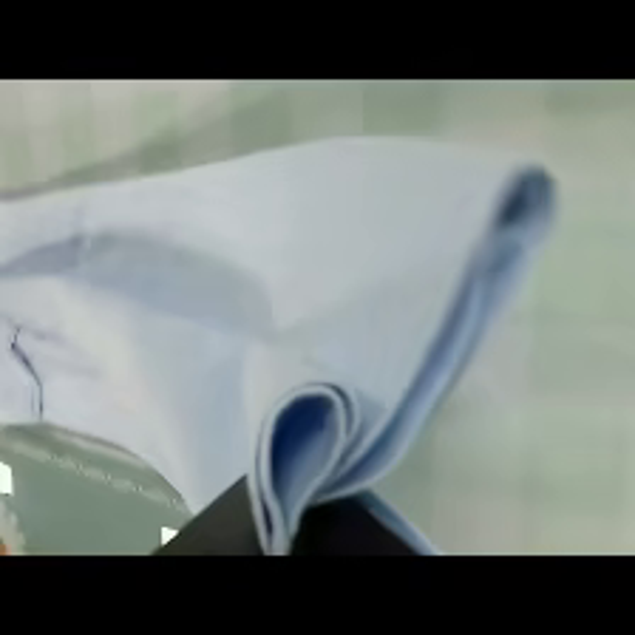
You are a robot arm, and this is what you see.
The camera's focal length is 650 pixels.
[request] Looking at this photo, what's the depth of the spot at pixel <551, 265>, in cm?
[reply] I'd estimate 24.3 cm.
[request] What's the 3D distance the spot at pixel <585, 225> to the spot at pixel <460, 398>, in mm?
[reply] Somewhere around 86 mm.
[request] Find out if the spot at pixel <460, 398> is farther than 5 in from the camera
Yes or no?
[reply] Yes.
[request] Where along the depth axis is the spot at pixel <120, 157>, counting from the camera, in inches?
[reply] Somewhere near 15.4 in.
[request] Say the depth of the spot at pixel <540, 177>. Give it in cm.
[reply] The spot at pixel <540, 177> sits about 23.9 cm away.
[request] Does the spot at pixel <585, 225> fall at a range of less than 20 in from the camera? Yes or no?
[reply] Yes.
